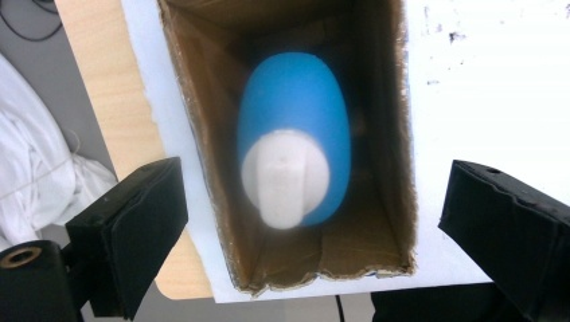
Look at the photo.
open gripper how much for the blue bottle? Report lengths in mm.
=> 49
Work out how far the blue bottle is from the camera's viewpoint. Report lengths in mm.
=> 104
